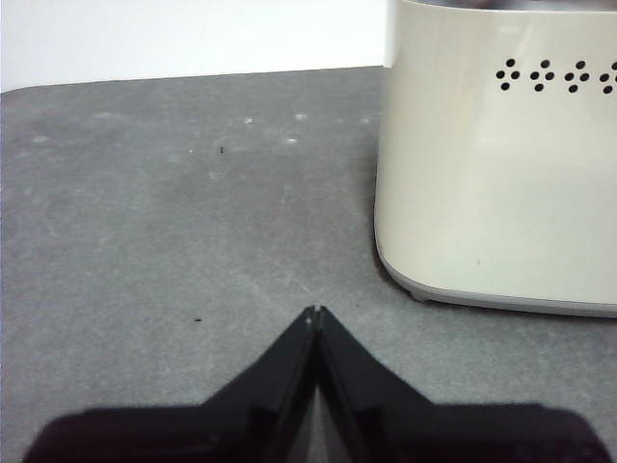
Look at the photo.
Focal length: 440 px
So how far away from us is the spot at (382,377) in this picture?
Around 8.8 centimetres.
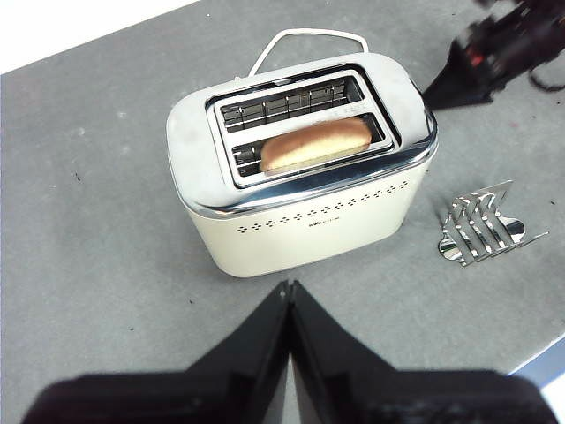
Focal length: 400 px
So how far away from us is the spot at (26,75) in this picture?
Around 70.0 centimetres.
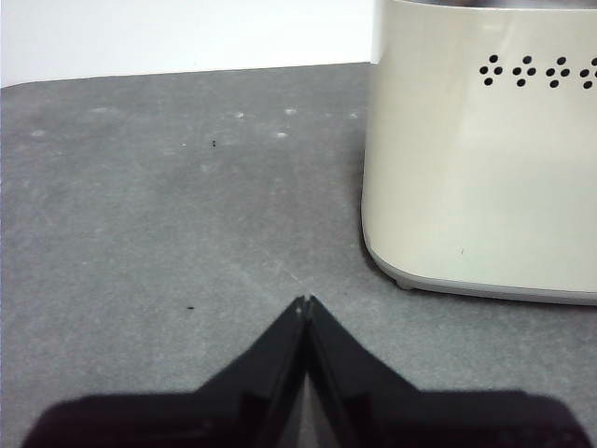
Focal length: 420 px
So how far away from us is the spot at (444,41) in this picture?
Around 18.1 centimetres.
